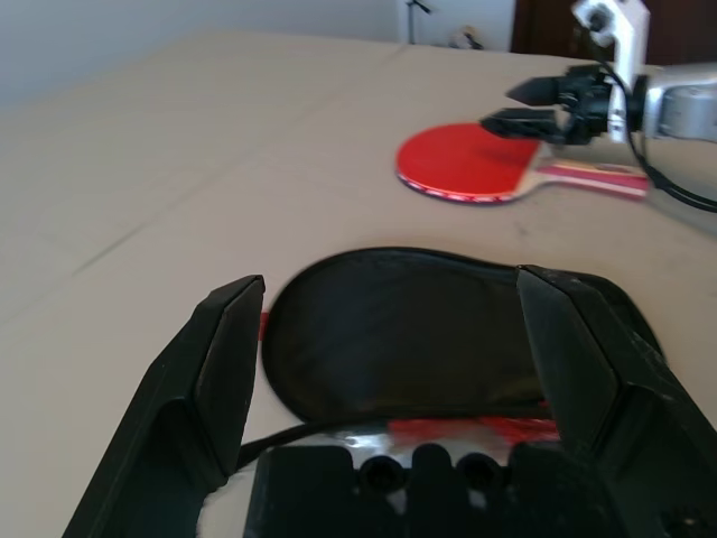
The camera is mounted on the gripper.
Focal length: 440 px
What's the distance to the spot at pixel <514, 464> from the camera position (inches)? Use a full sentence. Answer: The depth of the spot at pixel <514, 464> is 2.5 inches.
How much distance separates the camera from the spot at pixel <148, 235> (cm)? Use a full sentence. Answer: From the lens, the spot at pixel <148, 235> is about 45.5 centimetres away.
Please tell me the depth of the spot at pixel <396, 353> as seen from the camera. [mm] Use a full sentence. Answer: The spot at pixel <396, 353> has a depth from the camera of 323 millimetres.
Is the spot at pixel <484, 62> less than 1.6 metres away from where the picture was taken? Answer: yes
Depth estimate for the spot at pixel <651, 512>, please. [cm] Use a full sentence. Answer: From where the picture was taken, the spot at pixel <651, 512> is about 7.3 centimetres away.
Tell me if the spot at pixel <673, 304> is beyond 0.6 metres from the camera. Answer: no
